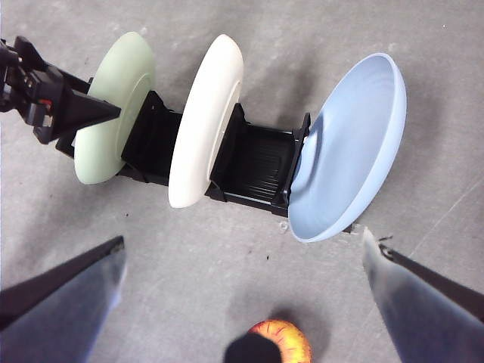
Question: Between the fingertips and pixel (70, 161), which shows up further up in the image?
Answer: pixel (70, 161)

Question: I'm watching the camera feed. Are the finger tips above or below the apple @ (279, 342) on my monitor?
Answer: above

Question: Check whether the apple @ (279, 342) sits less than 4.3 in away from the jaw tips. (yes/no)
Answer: no

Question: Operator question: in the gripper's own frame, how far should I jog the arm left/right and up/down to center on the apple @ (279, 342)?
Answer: right 1.2 in, down 7.6 in

